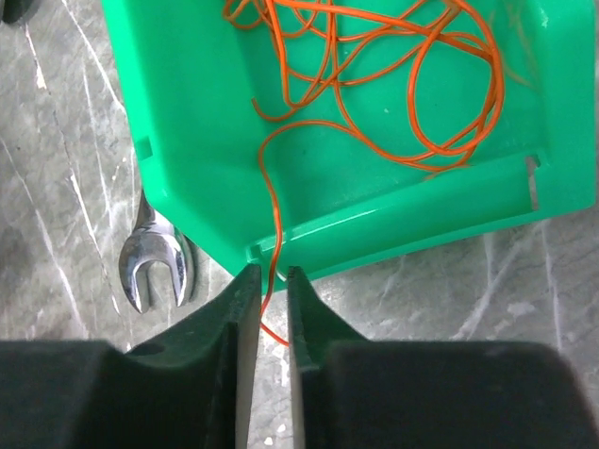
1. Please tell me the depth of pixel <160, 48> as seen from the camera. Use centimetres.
approximately 13.8 centimeters
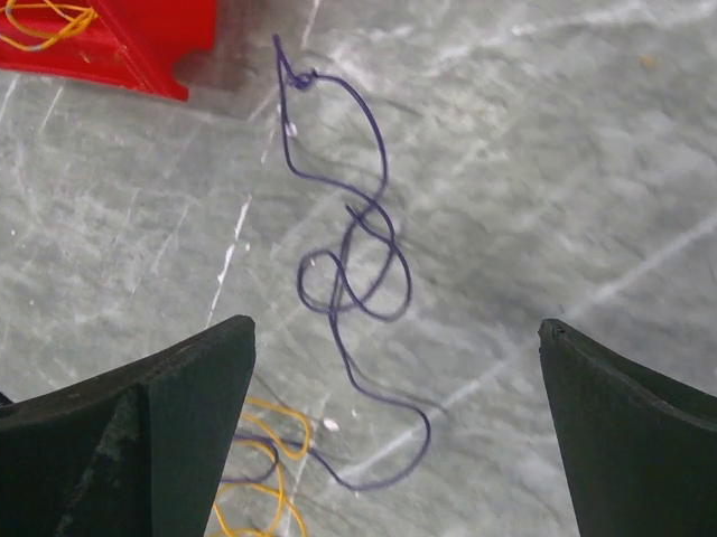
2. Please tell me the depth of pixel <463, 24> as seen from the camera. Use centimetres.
approximately 18.3 centimeters
